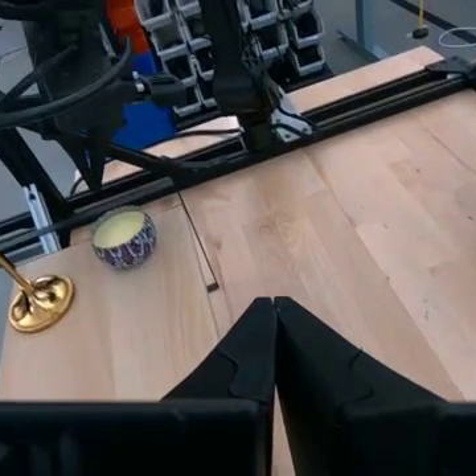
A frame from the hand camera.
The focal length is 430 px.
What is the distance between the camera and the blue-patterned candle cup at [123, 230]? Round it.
16 inches.
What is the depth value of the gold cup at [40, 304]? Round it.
16 inches.
